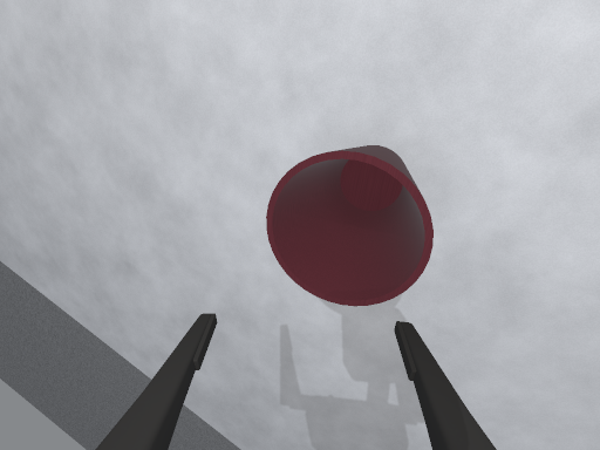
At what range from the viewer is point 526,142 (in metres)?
0.167

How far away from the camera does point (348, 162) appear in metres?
0.202

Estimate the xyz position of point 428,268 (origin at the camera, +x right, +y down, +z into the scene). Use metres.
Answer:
(0.095, 0.033, 0.215)

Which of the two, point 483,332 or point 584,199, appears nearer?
point 584,199

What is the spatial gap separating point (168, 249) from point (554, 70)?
327mm

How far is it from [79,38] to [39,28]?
0.152 ft

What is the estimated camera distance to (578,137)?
0.521ft

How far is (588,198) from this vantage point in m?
0.167

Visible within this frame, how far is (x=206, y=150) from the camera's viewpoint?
24.2 cm

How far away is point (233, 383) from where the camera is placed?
13.86 inches

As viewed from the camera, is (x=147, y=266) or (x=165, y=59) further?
(x=147, y=266)

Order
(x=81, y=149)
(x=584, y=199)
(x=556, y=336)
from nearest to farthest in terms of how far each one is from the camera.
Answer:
(x=584, y=199)
(x=556, y=336)
(x=81, y=149)

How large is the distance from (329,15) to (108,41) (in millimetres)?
184

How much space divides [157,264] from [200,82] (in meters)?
0.196

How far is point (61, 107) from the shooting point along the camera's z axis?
11.01 inches

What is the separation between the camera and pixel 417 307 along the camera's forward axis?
23.0 centimetres

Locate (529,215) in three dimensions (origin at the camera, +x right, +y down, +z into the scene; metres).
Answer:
(0.142, -0.006, 0.180)
